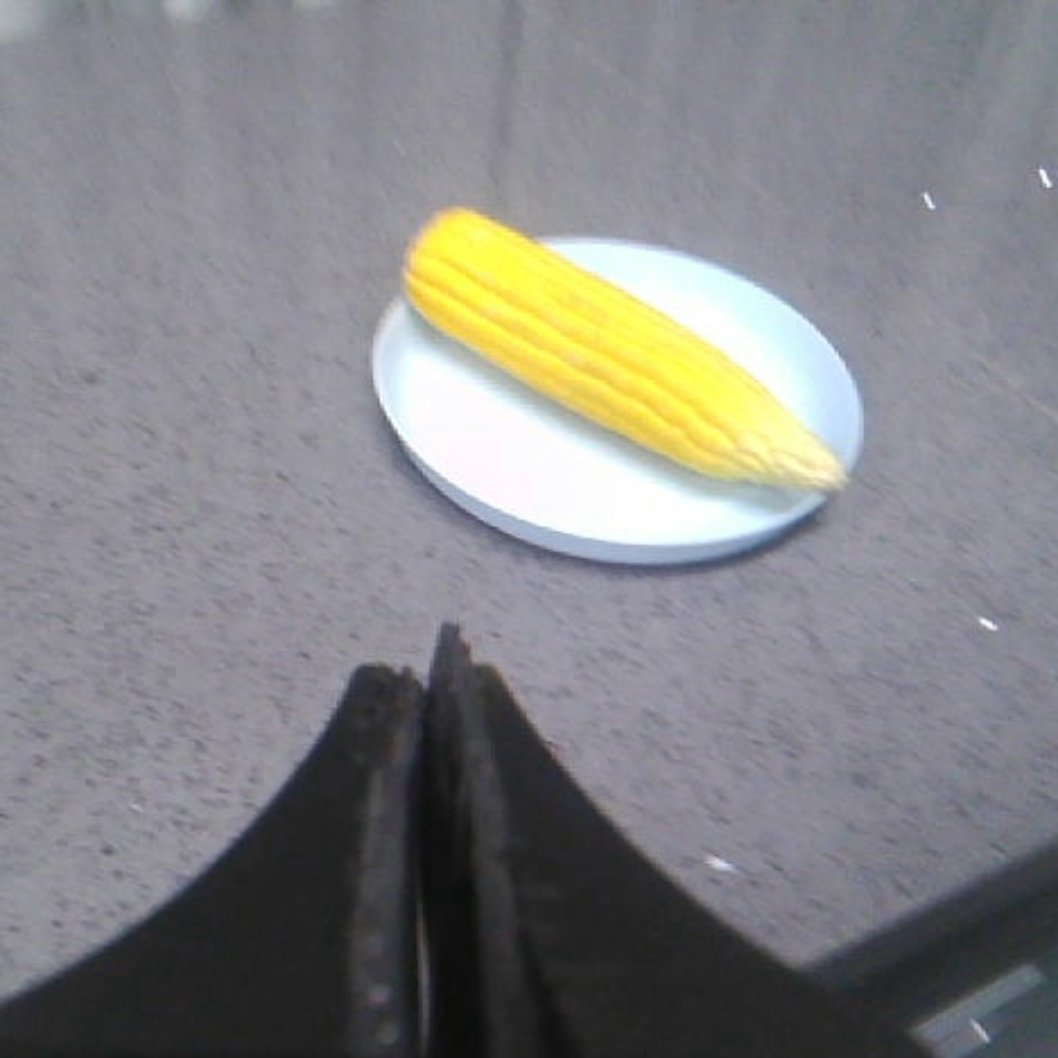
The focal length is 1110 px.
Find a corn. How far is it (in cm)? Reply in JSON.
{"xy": [561, 328], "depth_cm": 40.1}
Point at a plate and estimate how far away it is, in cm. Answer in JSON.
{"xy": [532, 469], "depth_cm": 40.6}
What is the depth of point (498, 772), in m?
0.095
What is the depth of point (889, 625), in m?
0.363
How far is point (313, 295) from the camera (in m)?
0.487
